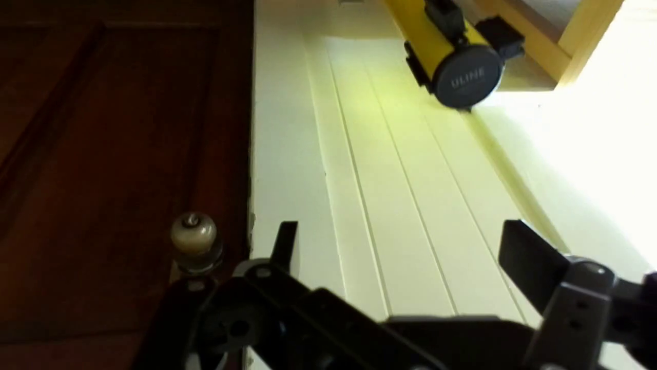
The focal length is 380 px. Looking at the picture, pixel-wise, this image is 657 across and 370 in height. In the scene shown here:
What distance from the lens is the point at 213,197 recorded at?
56.5 centimetres

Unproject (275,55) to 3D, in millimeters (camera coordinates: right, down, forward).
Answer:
(-119, -288, 826)

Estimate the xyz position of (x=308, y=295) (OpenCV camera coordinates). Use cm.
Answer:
(-0.6, 2.8, 9.6)

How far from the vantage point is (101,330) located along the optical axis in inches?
16.74

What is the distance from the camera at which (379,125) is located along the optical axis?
70.2cm

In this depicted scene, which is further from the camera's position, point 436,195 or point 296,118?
point 296,118

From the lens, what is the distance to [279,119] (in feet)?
2.17

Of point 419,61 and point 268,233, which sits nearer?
point 419,61

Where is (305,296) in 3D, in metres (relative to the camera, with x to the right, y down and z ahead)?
(-0.006, 0.028, 0.097)

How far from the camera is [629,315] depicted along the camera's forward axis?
0.11 m

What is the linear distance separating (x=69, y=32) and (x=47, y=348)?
0.77 meters

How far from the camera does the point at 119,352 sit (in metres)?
0.41

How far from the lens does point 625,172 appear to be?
2.161 feet

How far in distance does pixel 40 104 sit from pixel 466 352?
2.745ft

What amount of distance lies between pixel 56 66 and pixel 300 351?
0.92 meters

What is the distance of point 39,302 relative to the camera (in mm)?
445

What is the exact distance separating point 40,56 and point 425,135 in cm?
81.4

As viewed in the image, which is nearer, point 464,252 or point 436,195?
point 464,252

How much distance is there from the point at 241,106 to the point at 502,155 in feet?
1.61

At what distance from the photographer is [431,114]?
0.74 m

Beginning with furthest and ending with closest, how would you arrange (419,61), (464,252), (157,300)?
(464,252) > (157,300) > (419,61)

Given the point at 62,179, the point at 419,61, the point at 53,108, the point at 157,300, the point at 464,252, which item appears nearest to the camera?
the point at 419,61

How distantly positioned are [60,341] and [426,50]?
19.40 inches
